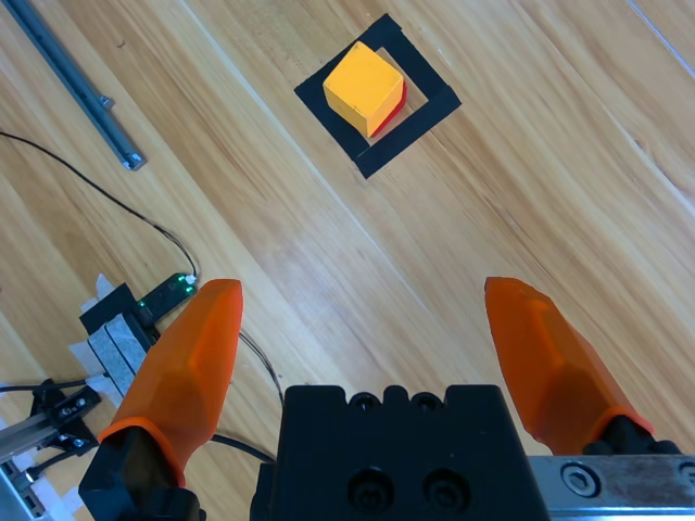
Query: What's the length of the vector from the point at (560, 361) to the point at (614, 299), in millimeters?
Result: Approximately 296 mm
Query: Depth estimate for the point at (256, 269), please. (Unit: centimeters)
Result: Approximately 37.5 cm
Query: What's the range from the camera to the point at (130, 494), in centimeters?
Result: Approximately 7.5 cm
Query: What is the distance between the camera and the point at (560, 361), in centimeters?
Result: Approximately 10.2 cm
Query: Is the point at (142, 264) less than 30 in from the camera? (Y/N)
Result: Y
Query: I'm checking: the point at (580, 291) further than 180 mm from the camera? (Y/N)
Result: Y
